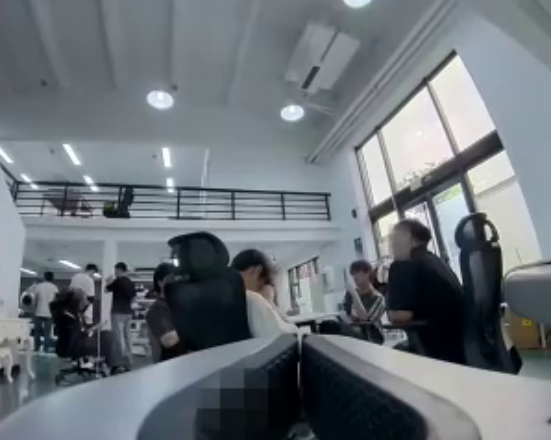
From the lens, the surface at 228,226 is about 6110 millimeters away.
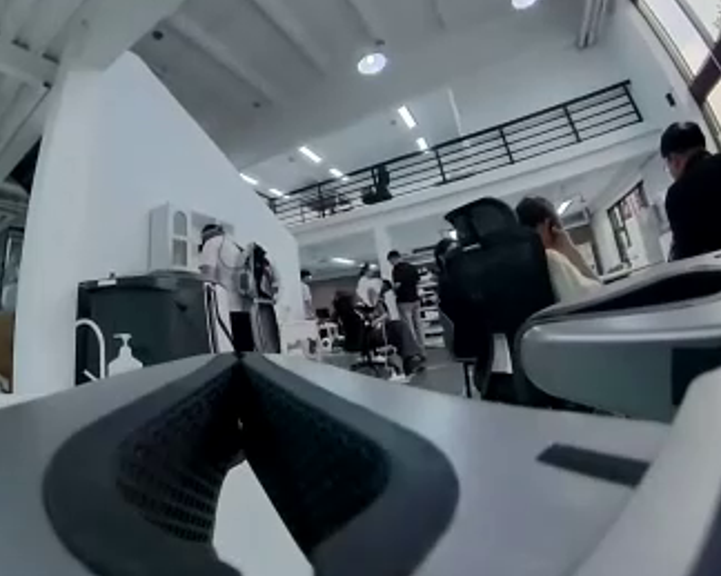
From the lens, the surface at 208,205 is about 3409 millimeters away.
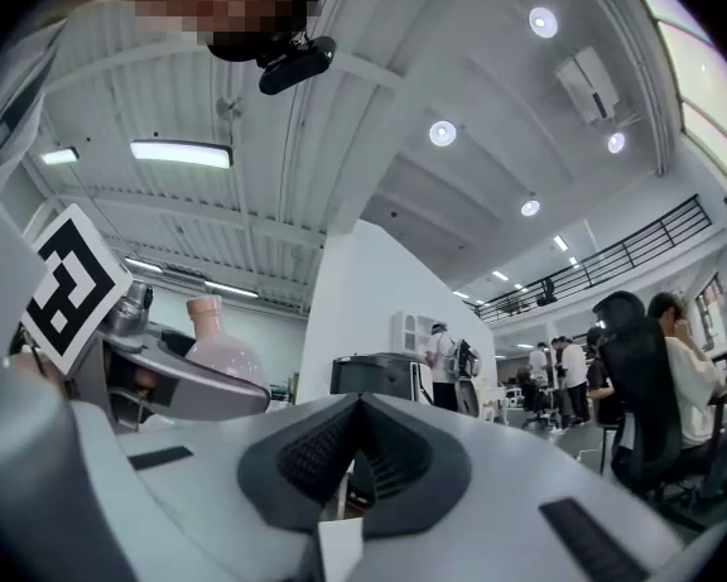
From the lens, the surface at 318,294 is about 1708 millimeters away.
